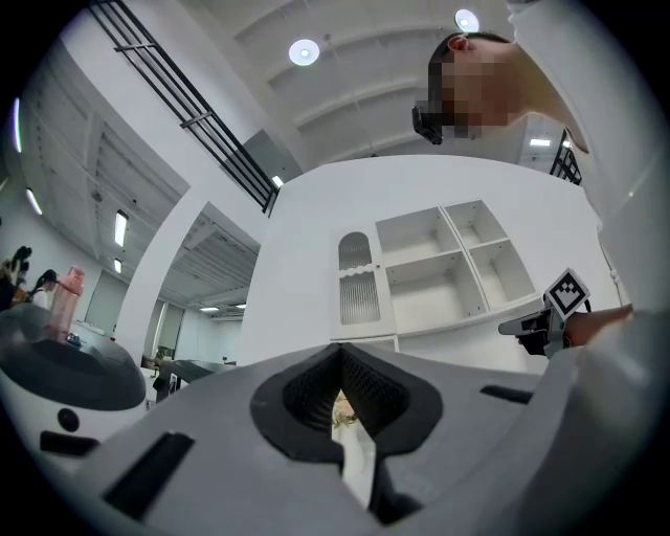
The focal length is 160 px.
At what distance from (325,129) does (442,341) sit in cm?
534.7

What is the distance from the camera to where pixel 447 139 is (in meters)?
3.473

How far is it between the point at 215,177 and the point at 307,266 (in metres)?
1.341

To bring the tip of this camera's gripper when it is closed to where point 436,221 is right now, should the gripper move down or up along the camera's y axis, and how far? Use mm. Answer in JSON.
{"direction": "up", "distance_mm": 337}

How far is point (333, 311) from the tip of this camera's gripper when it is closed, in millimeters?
658

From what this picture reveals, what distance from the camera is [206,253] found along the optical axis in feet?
7.262

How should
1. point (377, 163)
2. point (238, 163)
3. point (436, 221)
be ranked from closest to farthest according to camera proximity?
point (436, 221)
point (377, 163)
point (238, 163)

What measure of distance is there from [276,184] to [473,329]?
510.6 centimetres

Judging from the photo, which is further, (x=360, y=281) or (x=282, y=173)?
(x=282, y=173)

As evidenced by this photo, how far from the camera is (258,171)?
2169 mm

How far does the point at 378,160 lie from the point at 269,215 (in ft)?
5.579

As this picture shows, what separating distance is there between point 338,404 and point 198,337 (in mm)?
7071

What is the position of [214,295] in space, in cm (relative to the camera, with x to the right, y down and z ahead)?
(-355.6, 87.3, 391.8)

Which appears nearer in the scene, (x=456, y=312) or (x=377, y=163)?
(x=456, y=312)

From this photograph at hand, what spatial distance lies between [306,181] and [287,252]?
1.296 m

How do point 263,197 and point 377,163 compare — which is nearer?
point 377,163

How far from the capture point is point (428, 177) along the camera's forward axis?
1.267 meters

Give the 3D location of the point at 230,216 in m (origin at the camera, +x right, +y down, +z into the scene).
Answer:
(-1.092, -0.520, 1.431)

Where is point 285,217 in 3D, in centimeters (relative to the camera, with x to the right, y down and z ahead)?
(-62.4, -60.5, 185.9)

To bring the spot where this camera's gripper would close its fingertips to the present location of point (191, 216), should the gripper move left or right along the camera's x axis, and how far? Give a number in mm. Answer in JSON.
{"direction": "left", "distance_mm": 1222}

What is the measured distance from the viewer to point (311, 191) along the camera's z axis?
1.926 m

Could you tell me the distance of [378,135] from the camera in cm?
381.7

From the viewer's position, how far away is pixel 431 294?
2.709ft

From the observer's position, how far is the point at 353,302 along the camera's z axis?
0.730m

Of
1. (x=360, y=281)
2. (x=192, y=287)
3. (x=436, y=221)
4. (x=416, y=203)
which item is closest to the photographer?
(x=360, y=281)

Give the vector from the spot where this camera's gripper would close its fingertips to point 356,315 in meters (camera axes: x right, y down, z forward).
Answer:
(0.085, 0.171, 0.581)

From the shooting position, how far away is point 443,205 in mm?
790
